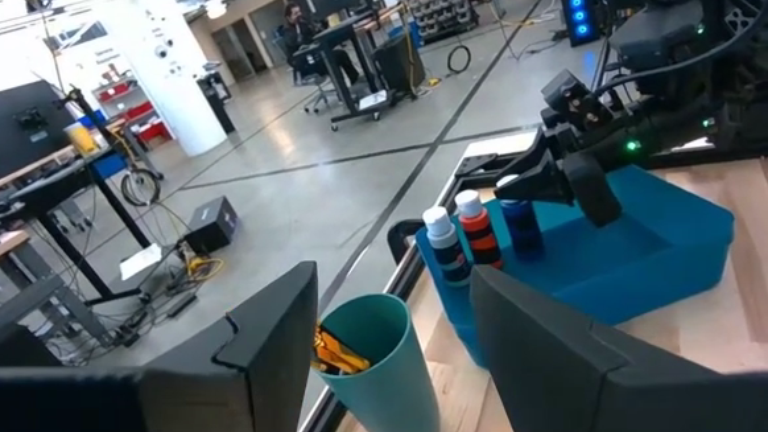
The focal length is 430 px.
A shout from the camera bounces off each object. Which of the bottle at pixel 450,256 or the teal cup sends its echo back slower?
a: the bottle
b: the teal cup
a
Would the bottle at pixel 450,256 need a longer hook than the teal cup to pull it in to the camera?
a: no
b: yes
b
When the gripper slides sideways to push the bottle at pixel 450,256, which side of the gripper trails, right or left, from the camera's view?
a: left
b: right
a
